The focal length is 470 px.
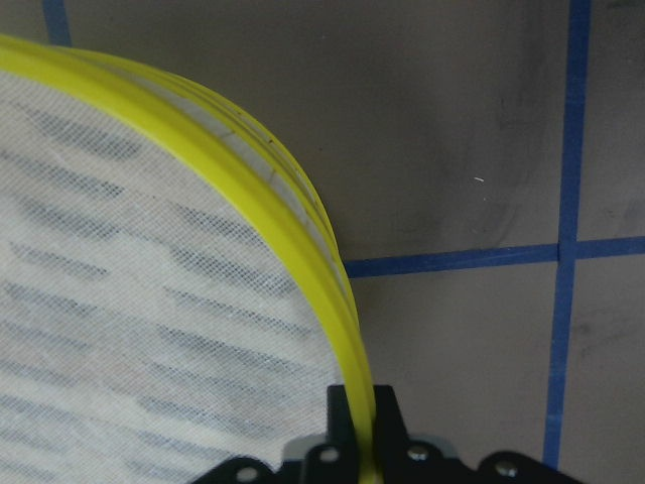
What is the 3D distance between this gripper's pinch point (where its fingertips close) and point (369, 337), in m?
0.098

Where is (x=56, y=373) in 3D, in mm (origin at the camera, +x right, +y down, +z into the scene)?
(-101, 50, 173)

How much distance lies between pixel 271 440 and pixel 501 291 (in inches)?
5.73

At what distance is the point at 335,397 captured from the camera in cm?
14.7

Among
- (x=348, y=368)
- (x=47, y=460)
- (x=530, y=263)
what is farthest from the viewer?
(x=530, y=263)

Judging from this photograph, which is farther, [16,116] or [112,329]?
[112,329]

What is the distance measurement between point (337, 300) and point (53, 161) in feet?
0.336

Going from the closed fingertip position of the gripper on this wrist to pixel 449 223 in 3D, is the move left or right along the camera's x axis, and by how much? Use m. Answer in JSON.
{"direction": "right", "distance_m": 0.052}

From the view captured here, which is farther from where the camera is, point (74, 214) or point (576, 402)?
point (576, 402)

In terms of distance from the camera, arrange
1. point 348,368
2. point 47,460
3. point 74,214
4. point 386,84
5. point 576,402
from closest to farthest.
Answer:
point 348,368
point 74,214
point 47,460
point 386,84
point 576,402

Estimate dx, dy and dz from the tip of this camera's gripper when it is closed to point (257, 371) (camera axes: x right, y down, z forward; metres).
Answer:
(-0.037, -0.012, 0.011)

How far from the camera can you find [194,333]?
16.9 cm

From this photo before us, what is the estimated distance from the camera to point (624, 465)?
28.5cm

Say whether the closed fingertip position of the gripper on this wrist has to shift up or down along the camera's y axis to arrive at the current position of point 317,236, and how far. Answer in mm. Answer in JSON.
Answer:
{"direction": "up", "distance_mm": 61}

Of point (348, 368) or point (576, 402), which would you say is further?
point (576, 402)

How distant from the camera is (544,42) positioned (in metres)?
0.219

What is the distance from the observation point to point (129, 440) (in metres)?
0.180

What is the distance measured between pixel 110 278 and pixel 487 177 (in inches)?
7.01

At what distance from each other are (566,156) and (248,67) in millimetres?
163

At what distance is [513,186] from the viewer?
0.236 m

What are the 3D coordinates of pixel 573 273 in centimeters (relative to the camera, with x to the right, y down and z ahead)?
(13.2, 1.9, 25.0)

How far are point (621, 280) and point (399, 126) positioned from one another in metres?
0.149

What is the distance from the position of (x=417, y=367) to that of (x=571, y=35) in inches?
7.30

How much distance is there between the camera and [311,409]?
0.554 ft

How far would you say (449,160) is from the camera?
232 millimetres

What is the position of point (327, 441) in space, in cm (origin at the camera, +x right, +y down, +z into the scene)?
(0.0, 5.3, 12.2)

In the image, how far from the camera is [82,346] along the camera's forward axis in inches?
6.72
